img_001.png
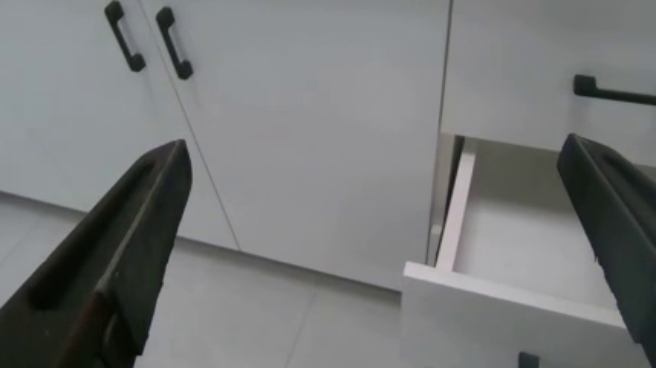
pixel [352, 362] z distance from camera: 38.4 in.
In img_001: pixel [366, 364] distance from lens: 38.2 in.
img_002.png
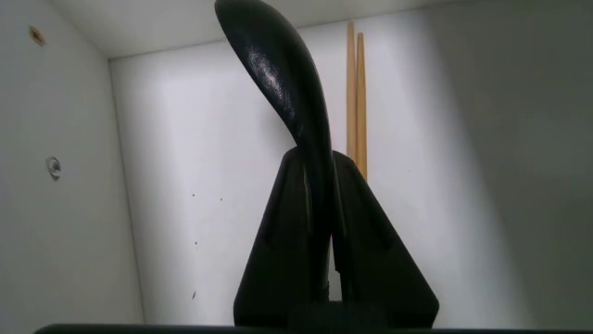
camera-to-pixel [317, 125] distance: 3.9 in.
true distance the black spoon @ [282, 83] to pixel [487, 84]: 7.7 in.
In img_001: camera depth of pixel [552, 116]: 22.0 in.
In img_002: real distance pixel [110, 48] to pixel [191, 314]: 6.7 in.
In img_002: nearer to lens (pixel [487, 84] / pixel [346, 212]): Pixel [346, 212].
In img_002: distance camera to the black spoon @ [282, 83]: 3.8 in.
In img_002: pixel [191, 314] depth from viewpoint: 7.0 in.
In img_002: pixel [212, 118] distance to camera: 7.8 in.
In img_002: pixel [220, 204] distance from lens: 7.4 in.
